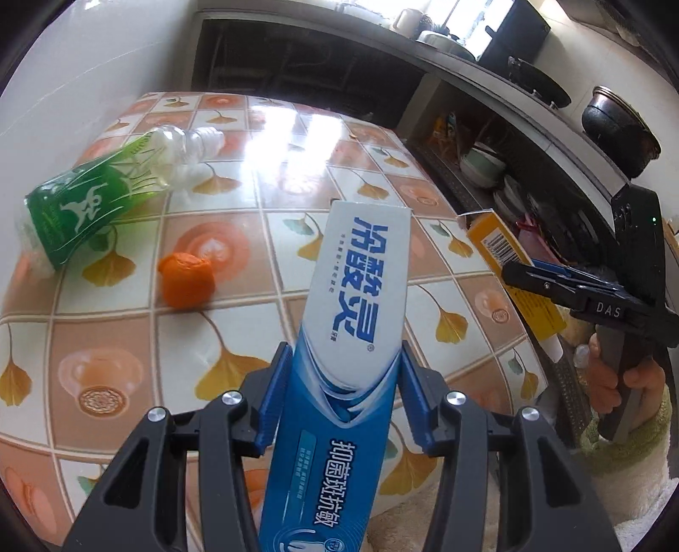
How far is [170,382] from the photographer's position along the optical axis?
0.129 meters

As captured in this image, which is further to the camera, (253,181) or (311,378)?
(253,181)

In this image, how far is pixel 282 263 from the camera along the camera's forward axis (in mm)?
211

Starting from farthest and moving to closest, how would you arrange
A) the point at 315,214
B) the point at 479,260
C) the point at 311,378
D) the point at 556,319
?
the point at 479,260
the point at 315,214
the point at 556,319
the point at 311,378

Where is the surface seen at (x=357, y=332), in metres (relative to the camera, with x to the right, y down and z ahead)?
(0.007, 0.019, 0.106)

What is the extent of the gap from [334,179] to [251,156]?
0.112m

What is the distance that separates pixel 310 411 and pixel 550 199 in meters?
1.091

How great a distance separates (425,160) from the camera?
3.133ft

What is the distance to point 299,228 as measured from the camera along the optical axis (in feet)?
0.791

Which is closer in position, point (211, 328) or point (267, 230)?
point (211, 328)

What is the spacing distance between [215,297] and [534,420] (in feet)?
0.633

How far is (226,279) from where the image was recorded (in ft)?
0.604

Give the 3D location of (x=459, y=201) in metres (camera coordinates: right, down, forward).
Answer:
(0.430, -0.306, 0.832)

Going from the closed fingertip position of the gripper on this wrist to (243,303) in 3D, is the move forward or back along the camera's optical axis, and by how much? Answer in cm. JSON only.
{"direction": "forward", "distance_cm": 4.8}

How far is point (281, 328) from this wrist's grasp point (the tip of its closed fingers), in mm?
63

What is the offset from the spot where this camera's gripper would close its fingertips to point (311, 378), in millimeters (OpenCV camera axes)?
(-11, 1, -34)

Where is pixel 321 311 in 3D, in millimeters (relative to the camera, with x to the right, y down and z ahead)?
(-8, 11, 109)

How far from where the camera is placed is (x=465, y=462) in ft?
0.159

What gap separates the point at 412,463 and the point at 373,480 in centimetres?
9.6

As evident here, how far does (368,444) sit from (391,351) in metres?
0.040

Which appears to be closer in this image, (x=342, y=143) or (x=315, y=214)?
(x=315, y=214)

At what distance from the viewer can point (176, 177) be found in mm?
218

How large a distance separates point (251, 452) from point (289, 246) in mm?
184

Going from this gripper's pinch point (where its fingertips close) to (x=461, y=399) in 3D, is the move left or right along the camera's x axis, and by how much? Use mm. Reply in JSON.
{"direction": "right", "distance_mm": 40}

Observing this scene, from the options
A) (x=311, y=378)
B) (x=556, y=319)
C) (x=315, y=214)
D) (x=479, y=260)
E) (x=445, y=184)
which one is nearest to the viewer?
(x=311, y=378)

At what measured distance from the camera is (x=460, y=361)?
21.3 centimetres

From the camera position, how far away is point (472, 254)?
325 millimetres
